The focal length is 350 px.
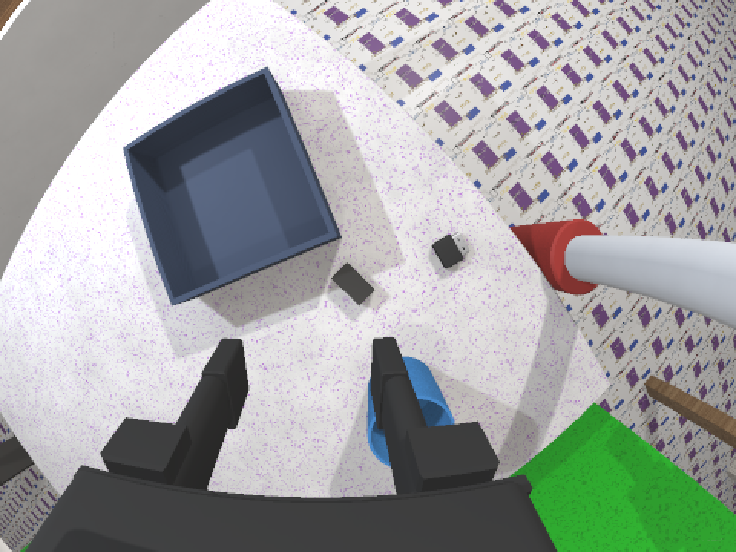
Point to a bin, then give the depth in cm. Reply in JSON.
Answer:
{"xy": [227, 189], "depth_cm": 37.3}

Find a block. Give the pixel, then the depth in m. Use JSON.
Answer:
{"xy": [353, 284], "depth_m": 0.369}

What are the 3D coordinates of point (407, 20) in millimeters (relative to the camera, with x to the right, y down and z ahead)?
(166, -918, 1035)

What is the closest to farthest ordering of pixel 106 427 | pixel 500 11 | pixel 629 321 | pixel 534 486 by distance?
pixel 106 427
pixel 534 486
pixel 500 11
pixel 629 321

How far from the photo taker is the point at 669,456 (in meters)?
1.20

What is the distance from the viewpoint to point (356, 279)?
36.9cm

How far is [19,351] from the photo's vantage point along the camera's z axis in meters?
0.40

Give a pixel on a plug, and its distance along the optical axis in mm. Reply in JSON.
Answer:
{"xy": [451, 249], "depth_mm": 372}

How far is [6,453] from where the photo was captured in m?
0.88

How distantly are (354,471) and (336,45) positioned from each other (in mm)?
1238

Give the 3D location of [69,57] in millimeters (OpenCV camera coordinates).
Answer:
(-412, -316, 298)

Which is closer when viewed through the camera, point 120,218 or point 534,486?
point 120,218

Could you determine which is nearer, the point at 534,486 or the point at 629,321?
the point at 534,486

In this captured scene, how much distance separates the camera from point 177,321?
39.0 centimetres

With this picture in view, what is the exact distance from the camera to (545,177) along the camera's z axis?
108.8 cm

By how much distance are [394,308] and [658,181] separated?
1.45 metres

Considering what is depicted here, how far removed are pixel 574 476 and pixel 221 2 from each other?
0.92m

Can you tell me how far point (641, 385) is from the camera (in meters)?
1.16

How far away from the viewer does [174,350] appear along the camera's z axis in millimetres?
393

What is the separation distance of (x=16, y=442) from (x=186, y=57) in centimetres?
197.8
